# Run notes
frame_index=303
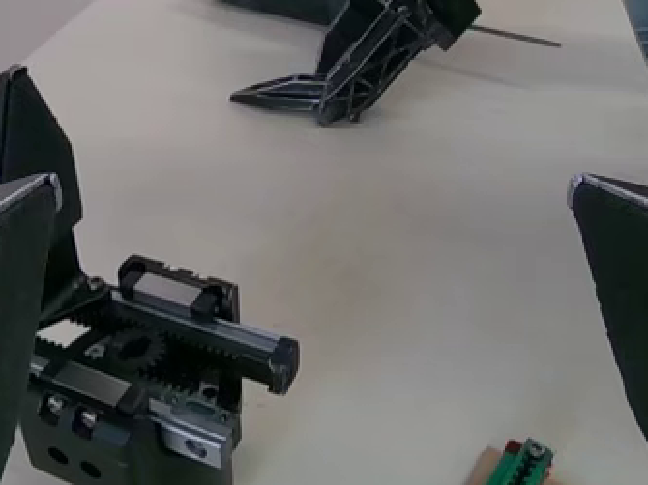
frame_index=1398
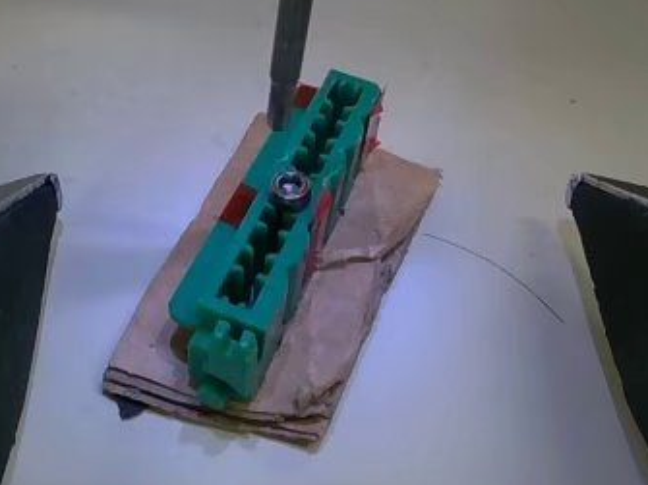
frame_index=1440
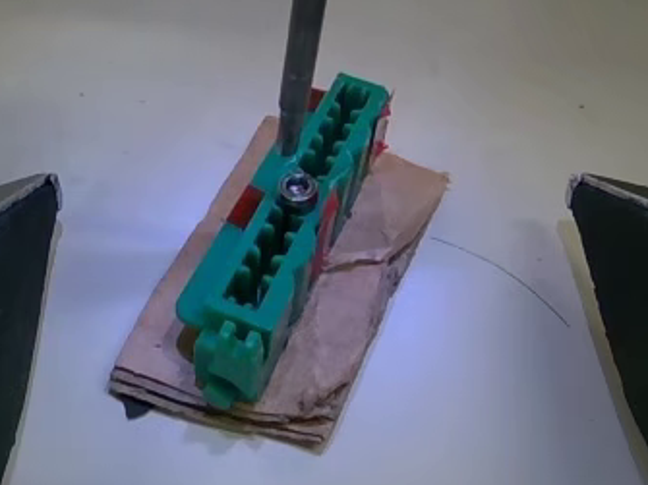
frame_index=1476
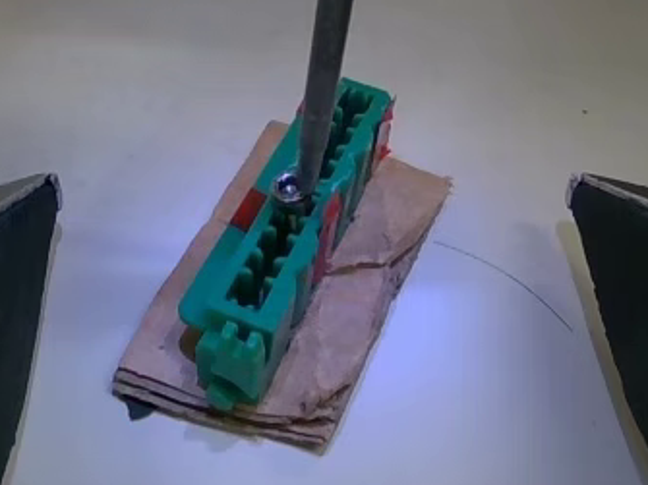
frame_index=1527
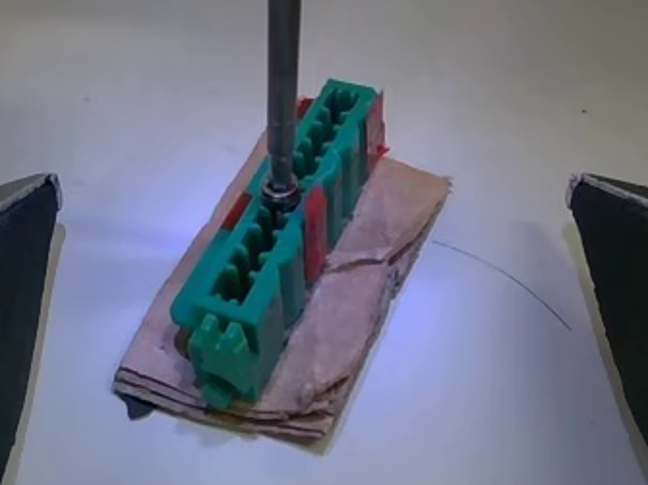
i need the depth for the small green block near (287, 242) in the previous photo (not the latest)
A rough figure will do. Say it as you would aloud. nine centimetres
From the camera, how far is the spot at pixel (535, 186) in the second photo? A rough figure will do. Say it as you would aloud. twelve centimetres
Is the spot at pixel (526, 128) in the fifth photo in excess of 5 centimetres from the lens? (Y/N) Y
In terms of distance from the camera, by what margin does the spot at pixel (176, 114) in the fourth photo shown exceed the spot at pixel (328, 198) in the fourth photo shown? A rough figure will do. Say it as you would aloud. three centimetres
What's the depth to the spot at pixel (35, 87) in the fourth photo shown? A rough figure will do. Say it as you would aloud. thirteen centimetres
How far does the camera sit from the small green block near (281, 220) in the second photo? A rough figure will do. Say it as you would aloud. nine centimetres
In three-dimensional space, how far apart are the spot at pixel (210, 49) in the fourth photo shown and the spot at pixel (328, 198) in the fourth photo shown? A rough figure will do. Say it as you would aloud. six centimetres
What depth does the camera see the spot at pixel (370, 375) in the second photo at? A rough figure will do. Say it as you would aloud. ten centimetres
